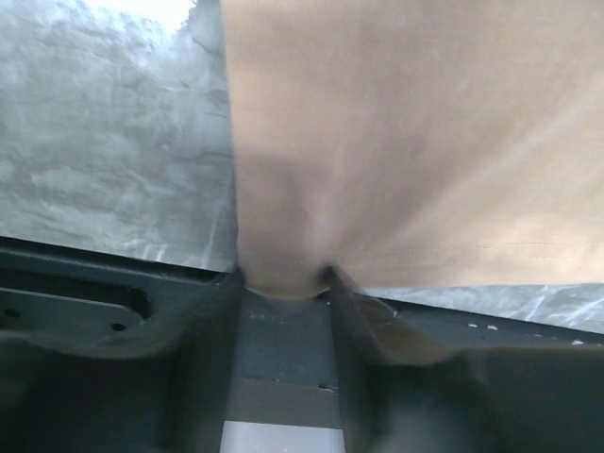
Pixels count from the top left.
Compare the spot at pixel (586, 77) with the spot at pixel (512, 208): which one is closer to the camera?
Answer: the spot at pixel (586, 77)
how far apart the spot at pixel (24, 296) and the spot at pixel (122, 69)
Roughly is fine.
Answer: ~101 mm
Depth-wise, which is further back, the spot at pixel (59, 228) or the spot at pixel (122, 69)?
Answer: the spot at pixel (59, 228)
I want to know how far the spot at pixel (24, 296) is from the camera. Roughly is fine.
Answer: ~141 mm
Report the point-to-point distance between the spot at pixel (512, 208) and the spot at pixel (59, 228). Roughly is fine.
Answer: ~161 mm
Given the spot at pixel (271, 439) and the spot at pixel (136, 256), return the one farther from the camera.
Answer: the spot at pixel (271, 439)
